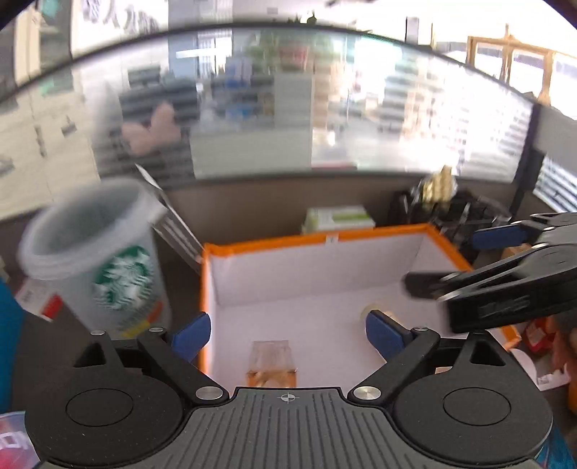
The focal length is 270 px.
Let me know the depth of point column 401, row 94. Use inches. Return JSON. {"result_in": 12.9}
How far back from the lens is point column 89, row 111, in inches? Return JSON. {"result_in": 10.0}
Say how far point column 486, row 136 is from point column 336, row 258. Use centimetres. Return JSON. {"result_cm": 40.7}
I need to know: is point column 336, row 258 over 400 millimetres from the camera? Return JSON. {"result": false}
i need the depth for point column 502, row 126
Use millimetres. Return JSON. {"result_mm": 377}
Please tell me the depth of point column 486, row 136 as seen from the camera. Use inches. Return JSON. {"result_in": 15.3}
